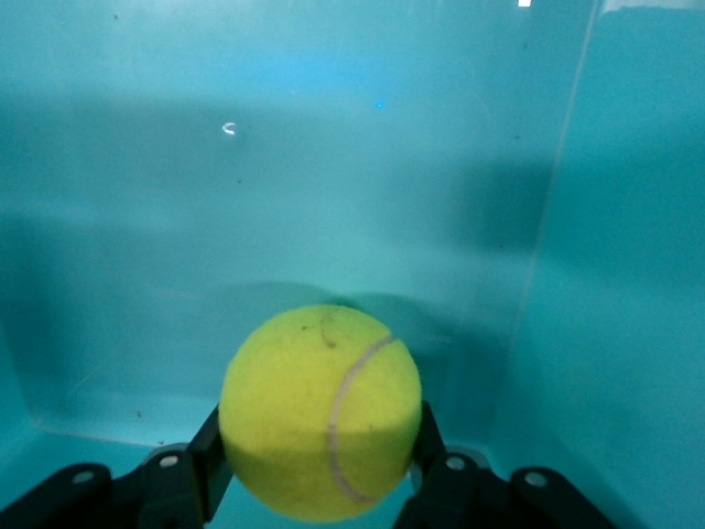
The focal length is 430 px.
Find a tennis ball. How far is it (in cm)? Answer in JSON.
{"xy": [320, 410], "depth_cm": 11.8}
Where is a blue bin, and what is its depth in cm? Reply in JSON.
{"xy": [474, 171], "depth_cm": 14.1}
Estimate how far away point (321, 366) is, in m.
0.123
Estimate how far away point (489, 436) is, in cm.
18.3
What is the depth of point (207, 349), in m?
0.179
